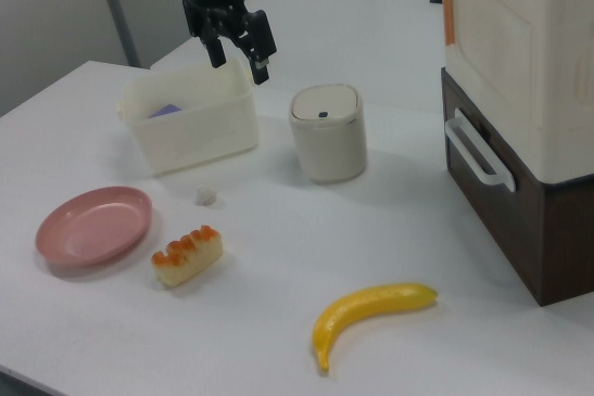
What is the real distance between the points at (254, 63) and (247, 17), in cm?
7.2
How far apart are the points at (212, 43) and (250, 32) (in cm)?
11.9
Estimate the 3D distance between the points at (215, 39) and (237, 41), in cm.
8.9
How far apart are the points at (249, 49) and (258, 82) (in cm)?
5.2
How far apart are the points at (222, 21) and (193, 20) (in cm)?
7.9
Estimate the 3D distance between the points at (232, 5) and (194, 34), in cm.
11.8
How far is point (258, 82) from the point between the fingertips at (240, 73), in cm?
5.0
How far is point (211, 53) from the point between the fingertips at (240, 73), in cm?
5.1
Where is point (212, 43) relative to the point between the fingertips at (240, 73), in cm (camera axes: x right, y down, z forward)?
-4.0, -4.1, 0.5
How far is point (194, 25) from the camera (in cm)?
90.8
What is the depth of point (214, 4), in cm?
81.6
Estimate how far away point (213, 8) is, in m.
0.820
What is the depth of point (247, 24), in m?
0.818
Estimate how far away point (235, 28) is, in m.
0.845
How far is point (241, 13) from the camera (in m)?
0.834
